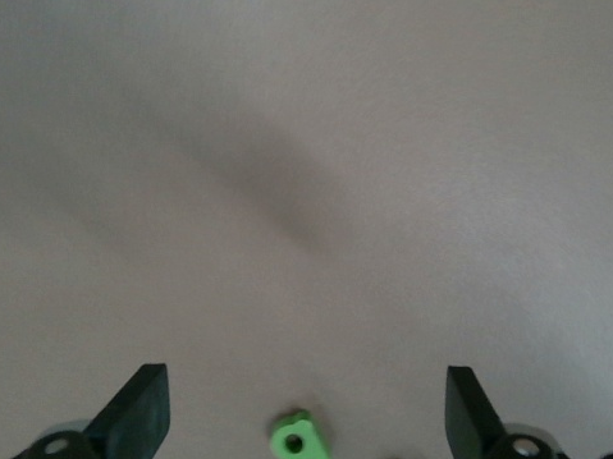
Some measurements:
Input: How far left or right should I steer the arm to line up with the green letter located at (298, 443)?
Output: left: 11 millimetres
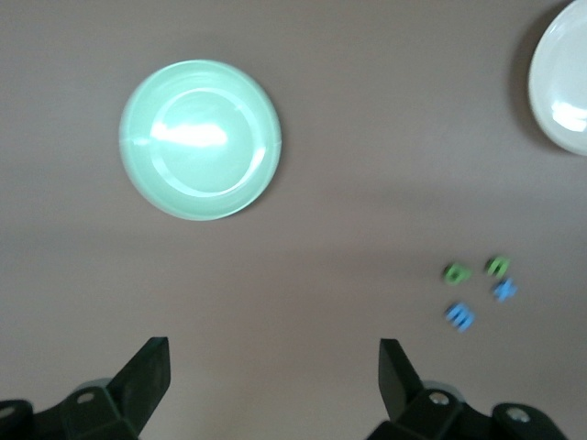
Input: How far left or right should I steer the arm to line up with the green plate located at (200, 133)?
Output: left: 118 millimetres
